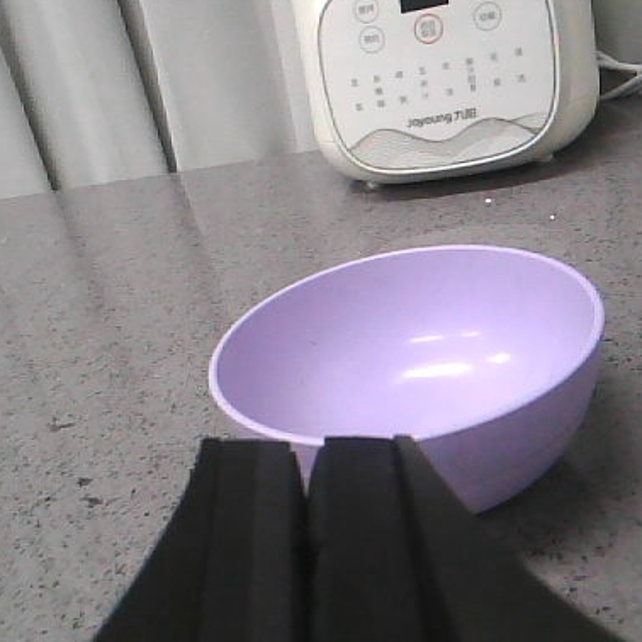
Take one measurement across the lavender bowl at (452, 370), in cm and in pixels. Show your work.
Actual size ~ 12.9 cm
Opposite edges: (234, 325), (588, 399)
Apparent size = sqrt((588 - 234)**2 + (399 - 325)**2) = 362 px
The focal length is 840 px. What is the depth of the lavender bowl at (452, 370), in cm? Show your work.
Depth = focal length * actual size / apparent size = 840 * 12.9 / 362 = 29.9 cm
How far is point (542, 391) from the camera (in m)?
0.232
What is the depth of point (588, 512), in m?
0.268
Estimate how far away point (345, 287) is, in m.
0.341
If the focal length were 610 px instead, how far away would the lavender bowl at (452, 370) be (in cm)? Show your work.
Depth = focal length * actual size / apparent size = 610 * 12.9 / 362 = 21.7 cm
